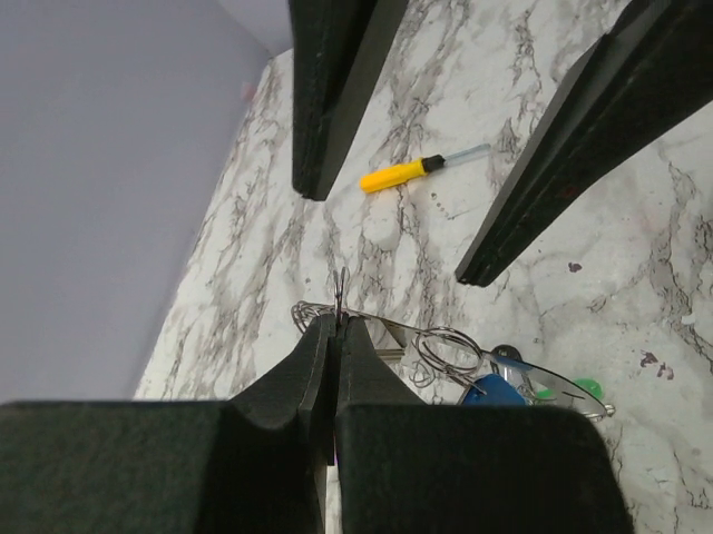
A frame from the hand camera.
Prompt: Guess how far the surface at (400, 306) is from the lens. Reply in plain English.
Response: Maybe 0.396 m.

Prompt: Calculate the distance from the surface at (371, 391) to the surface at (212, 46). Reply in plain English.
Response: Around 0.820 m.

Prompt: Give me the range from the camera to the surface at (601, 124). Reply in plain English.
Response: It's roughly 0.074 m from the lens.

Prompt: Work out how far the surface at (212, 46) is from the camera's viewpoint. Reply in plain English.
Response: It's about 0.744 m away.

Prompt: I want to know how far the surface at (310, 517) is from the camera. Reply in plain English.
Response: Roughly 0.071 m.

